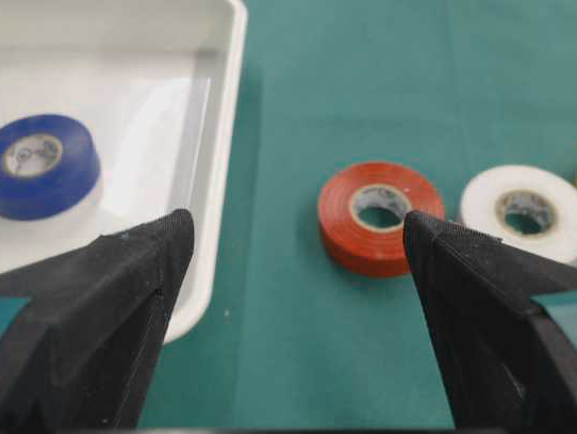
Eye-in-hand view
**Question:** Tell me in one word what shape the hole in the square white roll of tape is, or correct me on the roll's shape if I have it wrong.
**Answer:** Round

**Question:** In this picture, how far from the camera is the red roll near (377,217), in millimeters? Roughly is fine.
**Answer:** 421 mm

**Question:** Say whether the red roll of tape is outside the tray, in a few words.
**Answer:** Yes, it's outside the tray.

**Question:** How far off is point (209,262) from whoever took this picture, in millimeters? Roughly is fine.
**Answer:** 358 mm

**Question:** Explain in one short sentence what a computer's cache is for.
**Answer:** A cache keeps frequently used data close at hand so the computer can get it faster.

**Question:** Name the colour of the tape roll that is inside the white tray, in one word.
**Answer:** Blue

